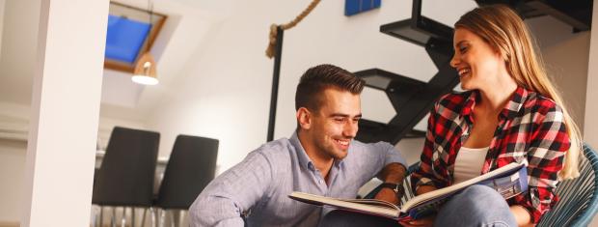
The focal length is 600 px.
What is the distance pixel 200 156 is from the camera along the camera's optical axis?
13.2 feet

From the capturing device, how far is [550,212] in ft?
4.87

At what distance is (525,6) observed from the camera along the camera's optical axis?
7.32 feet

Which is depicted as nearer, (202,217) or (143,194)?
(202,217)

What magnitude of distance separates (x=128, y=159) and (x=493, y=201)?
297 cm

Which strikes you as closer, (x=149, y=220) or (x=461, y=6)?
(x=461, y=6)

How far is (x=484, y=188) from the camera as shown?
1.12m

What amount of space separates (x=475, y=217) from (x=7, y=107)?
5.76 meters

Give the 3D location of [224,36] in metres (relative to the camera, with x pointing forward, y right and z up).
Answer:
(5.60, -0.70, 0.72)

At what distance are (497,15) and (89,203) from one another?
1085 millimetres

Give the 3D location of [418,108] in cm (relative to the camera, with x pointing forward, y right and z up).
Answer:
(273, 54, 2)

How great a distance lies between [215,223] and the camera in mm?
1284

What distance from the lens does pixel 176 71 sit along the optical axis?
20.8ft

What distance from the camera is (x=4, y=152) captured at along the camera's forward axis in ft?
13.2

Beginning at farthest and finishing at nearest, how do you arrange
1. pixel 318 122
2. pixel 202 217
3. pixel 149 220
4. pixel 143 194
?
pixel 149 220
pixel 143 194
pixel 318 122
pixel 202 217

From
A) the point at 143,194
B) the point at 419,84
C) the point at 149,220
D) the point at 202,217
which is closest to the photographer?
the point at 202,217

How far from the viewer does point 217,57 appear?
5652mm

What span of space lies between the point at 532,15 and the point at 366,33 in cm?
138

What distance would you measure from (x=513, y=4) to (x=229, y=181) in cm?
147

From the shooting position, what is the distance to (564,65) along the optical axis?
7.95 feet

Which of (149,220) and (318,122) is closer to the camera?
(318,122)

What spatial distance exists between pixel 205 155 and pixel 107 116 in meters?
2.98

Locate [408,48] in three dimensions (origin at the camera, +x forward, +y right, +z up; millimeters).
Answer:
(3275, 600, 354)
